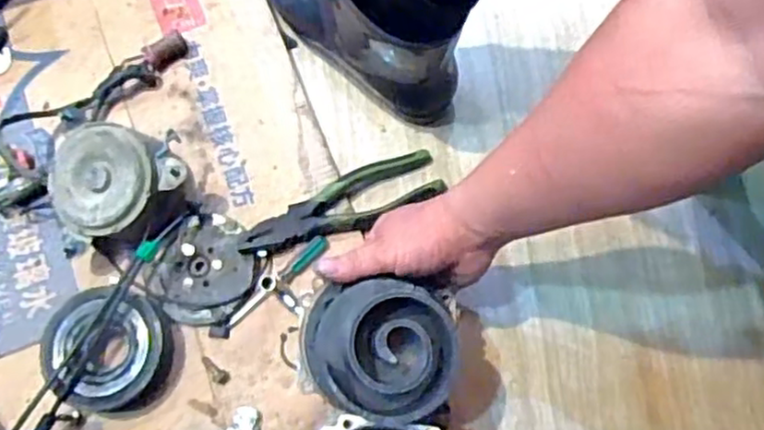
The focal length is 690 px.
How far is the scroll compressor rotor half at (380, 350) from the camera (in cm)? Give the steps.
Endpoints: (301, 349), (457, 349)
Physical size ≈ 11.4 cm
Size in pixels = 457 − 301 = 156 px
Depth = focal length × physical size / size in pixels = 690 × 11.4 / 156 = 50.4 cm
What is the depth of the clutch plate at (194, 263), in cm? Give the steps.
Endpoints: (159, 302), (244, 229)
Physical size ≈ 10.3 cm
Size in pixels = √((244 − 159)² + (302 − 229)²) = 112 px
Depth = focal length × physical size / size in pixels = 690 × 10.3 / 112 = 63.5 cm
